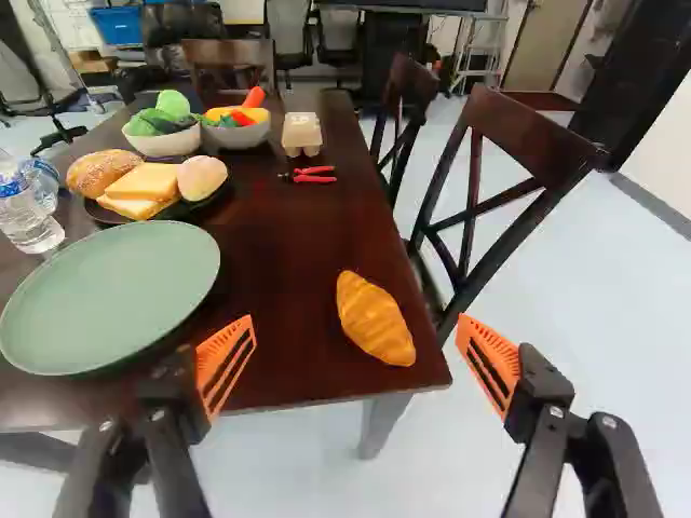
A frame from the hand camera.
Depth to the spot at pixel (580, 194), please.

199 cm

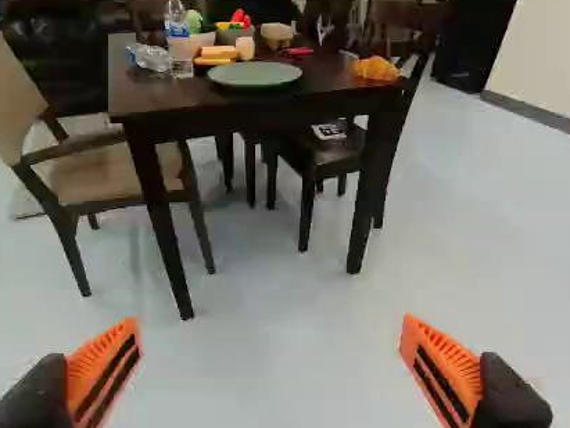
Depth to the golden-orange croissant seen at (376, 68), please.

94 cm

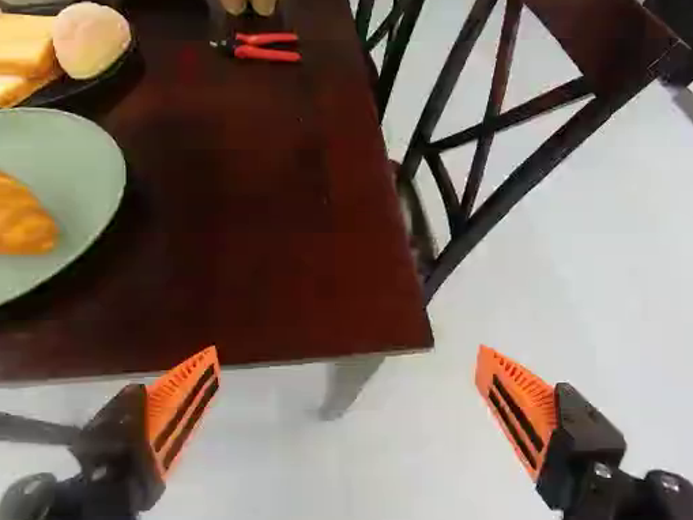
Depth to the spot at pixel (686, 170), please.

170 cm

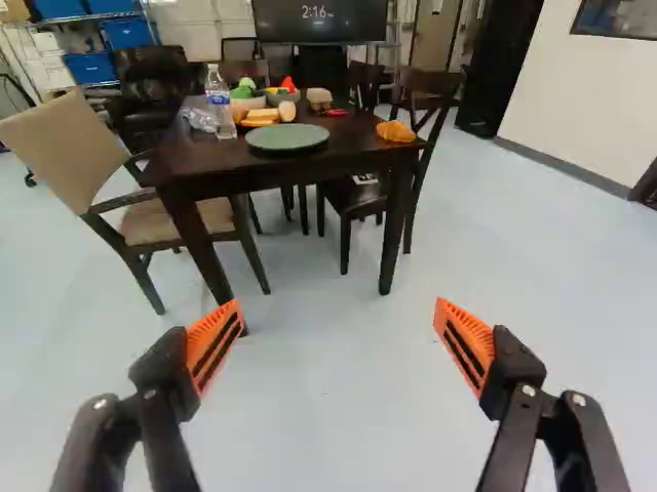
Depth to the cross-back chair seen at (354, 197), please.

109 cm

